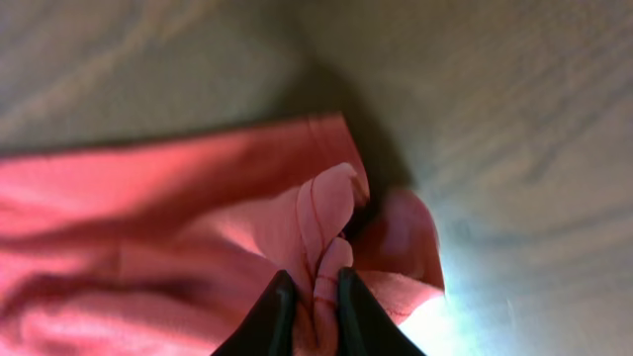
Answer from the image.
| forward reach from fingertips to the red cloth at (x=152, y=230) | 11 cm |
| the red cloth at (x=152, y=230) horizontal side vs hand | left |
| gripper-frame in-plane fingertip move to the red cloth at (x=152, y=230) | left: 11 cm, down: 5 cm |
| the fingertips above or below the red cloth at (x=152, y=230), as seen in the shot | below |
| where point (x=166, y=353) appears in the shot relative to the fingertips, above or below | below |
